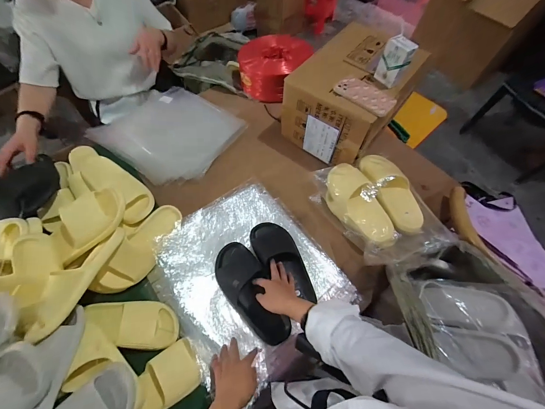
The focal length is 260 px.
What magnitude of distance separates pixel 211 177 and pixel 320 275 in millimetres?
439

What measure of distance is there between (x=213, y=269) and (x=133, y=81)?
821 millimetres

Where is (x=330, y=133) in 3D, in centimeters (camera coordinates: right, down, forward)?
(17.1, -20.9, 74.9)

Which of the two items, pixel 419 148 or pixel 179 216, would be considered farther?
pixel 419 148

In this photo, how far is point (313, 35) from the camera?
2.130 meters

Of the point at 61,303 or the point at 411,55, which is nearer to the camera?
the point at 61,303

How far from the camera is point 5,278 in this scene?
54.6cm

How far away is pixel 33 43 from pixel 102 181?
1.766ft

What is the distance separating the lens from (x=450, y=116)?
1865mm

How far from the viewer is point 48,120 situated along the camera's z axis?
2.749 ft

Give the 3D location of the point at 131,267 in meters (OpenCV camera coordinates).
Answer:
(-0.352, 0.158, 0.639)

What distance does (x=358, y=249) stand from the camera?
0.706m

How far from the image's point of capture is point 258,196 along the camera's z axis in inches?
30.24

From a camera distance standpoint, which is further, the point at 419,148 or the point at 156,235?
the point at 419,148

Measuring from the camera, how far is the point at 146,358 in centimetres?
55.5

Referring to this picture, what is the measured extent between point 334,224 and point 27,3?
1.125 m

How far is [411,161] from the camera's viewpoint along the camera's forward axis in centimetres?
85.0

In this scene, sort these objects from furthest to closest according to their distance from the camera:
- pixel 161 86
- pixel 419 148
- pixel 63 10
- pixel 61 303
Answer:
1. pixel 419 148
2. pixel 161 86
3. pixel 63 10
4. pixel 61 303

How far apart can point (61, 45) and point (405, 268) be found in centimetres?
124.6

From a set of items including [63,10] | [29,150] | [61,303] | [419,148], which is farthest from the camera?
[419,148]

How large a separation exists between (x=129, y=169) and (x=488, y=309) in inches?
40.43

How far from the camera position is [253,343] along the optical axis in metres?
0.603

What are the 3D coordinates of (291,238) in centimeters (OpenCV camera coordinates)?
(5.3, 9.4, 71.3)
